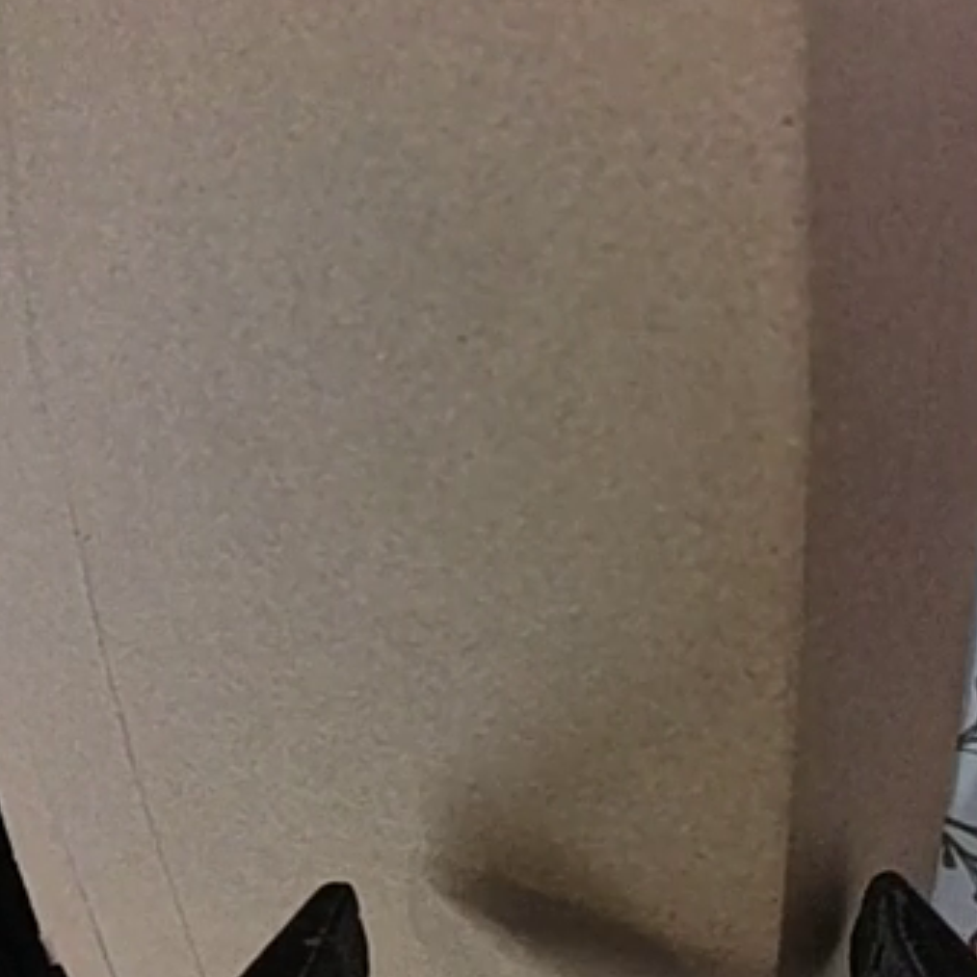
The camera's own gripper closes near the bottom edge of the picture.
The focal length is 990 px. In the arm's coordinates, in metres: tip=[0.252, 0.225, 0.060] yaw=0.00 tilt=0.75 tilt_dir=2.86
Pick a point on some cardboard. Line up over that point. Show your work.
Cardboard: pixel (435, 232)
Going straight down, the gripper lands at: (609, 930)
Gap right in the picture ~ -0.012 m
Gap up in the picture ~ 0.070 m
Picture right, in the arm's axes = (cos(yaw), sin(yaw)) = (cos(0.00), sin(0.00)) = (1.000, 0.000)
Picture up, in the arm's axes = (-sin(yaw), cos(yaw)) = (0.000, 1.000)
Move = gap right * picture right + gap up * picture up = -0.012 * (1.000, 0.000) + 0.070 * (0.000, 1.000) = (-0.012, 0.070) m
Target = tip + move = (0.252, 0.225) + (-0.012, 0.070) = (0.240, 0.295) m
Distance to move = sqrt((-0.012)**2 + 0.070**2) = 0.071 m
Lined up before the move (within 0.02 m)? 0.071 >= 0.02, so no
